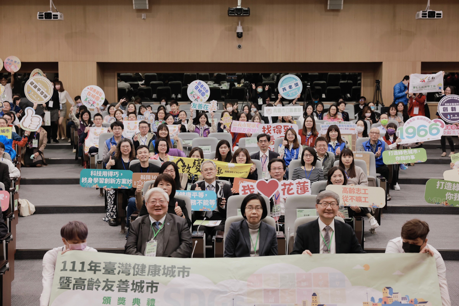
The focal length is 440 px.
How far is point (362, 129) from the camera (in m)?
7.539
